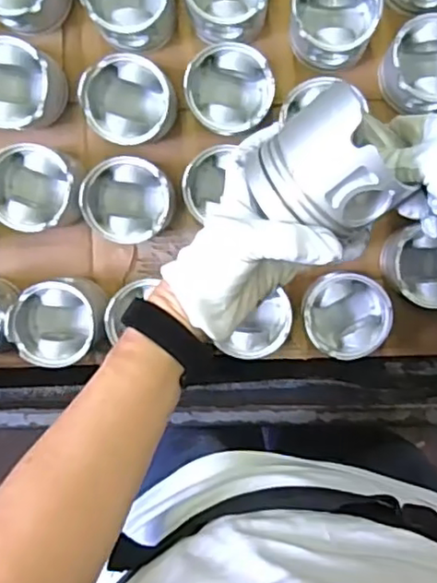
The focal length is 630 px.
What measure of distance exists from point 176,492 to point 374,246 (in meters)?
0.397

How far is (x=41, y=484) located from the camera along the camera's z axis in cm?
35.2

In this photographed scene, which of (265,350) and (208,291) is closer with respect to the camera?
(208,291)

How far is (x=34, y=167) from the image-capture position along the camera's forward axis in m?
0.677

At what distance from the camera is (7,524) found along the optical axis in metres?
0.338

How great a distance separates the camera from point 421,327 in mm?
737

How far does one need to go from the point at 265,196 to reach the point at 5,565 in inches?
10.22

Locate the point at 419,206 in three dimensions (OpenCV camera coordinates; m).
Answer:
(0.141, -0.060, 0.428)

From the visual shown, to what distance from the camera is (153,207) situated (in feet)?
2.356

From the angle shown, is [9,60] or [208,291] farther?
[9,60]

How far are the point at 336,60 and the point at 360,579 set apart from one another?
0.531 m

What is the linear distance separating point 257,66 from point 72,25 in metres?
0.230

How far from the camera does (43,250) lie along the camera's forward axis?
2.479 ft

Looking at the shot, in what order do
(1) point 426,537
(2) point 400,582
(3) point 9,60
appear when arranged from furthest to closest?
(3) point 9,60, (1) point 426,537, (2) point 400,582

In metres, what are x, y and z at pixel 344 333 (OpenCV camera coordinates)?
(0.143, 0.047, 0.702)

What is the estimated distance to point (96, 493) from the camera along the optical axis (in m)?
0.365

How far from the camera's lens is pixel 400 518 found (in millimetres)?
369

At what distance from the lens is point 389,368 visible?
0.738 meters

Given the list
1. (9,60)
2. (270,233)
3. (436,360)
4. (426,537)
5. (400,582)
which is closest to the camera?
(400,582)

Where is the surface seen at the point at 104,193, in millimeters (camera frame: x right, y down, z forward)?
(-127, -111, 708)

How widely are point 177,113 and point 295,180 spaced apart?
1.202 ft

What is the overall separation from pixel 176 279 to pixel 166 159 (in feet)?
1.189

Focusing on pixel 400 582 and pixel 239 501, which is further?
pixel 239 501
